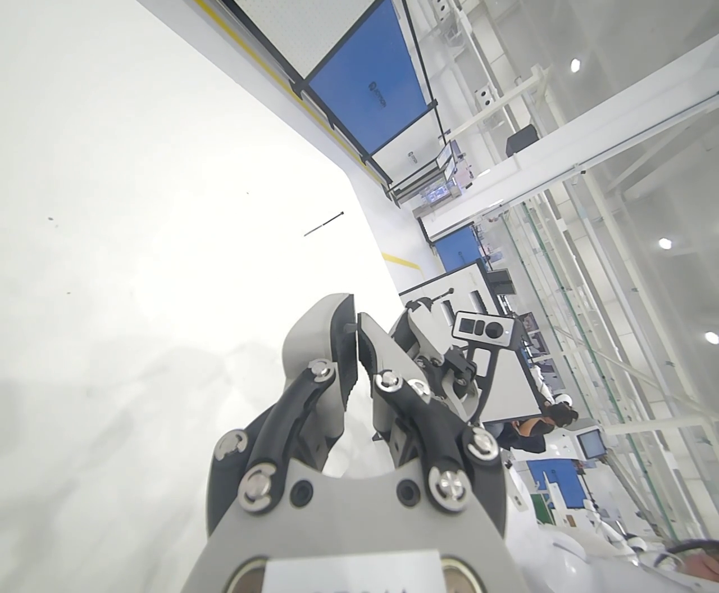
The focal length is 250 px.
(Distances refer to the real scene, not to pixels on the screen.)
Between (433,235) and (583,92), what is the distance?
2.382 metres

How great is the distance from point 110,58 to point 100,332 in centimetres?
24.7

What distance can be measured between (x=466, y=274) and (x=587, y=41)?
4.129 metres

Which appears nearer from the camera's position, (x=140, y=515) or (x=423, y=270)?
(x=140, y=515)

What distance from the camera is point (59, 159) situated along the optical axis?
6.50 inches

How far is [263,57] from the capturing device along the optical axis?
157.4 cm

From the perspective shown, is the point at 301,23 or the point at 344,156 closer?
the point at 301,23

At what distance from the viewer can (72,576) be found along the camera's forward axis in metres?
0.117

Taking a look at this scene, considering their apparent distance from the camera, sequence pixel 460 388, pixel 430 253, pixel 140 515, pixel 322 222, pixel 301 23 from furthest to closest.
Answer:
pixel 430 253 → pixel 301 23 → pixel 322 222 → pixel 460 388 → pixel 140 515

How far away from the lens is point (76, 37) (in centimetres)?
20.0

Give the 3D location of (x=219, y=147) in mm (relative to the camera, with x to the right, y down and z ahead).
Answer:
(-159, -187, 298)

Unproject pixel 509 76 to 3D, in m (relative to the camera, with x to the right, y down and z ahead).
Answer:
(2.216, -3.251, 3.552)

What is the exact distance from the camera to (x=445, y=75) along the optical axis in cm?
377.1

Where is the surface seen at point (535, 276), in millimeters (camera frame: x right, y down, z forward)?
(2760, -428, 3789)

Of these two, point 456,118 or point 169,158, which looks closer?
point 169,158

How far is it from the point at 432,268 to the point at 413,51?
2301mm

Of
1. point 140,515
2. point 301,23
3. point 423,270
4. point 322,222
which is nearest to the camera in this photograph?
point 140,515

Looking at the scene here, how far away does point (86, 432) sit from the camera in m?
0.137

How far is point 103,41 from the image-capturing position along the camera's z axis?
21.8 centimetres

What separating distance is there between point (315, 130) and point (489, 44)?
3743mm

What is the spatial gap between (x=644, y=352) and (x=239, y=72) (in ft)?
17.181

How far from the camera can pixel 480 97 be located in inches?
140.07

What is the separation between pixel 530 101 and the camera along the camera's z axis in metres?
3.258
